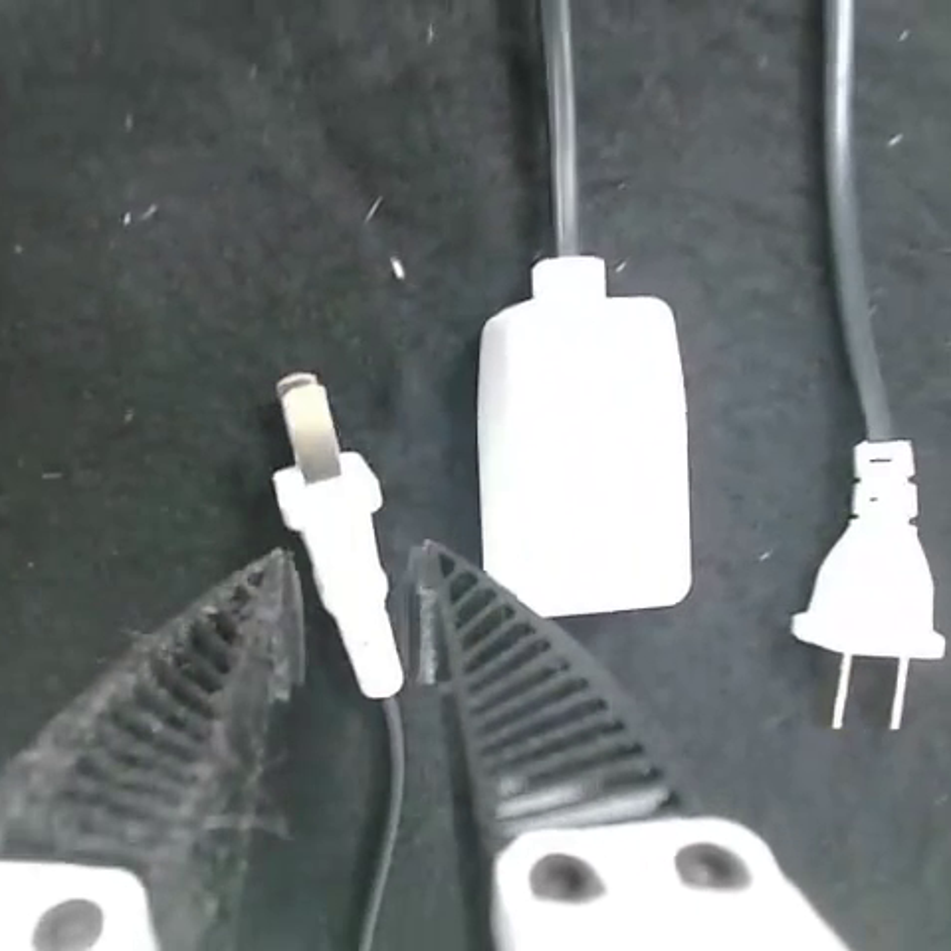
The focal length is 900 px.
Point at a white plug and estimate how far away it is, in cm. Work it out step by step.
Position in the image: (872, 589)
Edge pixels: (813, 596), (932, 576)
Size in pixels = √((932 − 813)² + (596 − 576)²) = 121 px
Real size ≈ 2.1 cm
Depth = focal length × real size / size in pixels = 900 × 2.1 / 121 = 15.6 cm
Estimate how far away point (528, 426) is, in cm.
14.1
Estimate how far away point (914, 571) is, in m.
0.163
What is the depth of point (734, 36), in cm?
16.2
